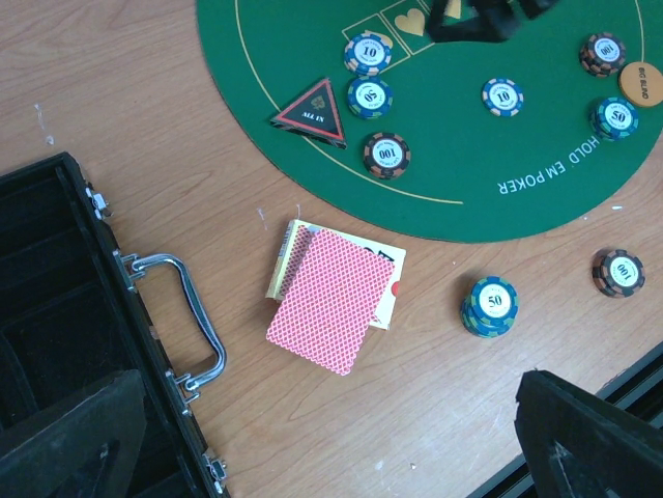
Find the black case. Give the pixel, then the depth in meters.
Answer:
(62, 312), 0.293 meters

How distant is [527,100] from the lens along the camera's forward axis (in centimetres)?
38.6

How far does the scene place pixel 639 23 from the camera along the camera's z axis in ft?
1.379

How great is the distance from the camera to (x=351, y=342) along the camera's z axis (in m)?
0.291

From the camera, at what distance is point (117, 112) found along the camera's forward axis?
1.122 ft

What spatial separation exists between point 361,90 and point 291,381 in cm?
25.2

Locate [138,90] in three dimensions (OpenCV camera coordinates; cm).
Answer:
(-16.4, -13.9, 34.8)

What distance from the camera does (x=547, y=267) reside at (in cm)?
35.4

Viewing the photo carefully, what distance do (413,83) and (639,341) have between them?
304mm

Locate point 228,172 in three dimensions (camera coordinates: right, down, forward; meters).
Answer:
(-0.084, -0.066, 0.341)

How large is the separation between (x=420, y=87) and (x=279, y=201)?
0.563ft

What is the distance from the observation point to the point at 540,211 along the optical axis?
0.364 metres

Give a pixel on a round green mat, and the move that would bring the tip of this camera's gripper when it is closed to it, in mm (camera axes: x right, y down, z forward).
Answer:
(466,156), offset (125, -120, 271)

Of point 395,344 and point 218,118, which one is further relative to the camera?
point 218,118

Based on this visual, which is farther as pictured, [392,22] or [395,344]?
[392,22]

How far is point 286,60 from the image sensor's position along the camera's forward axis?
367 millimetres

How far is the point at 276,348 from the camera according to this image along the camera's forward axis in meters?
0.316

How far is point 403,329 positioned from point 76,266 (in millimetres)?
254
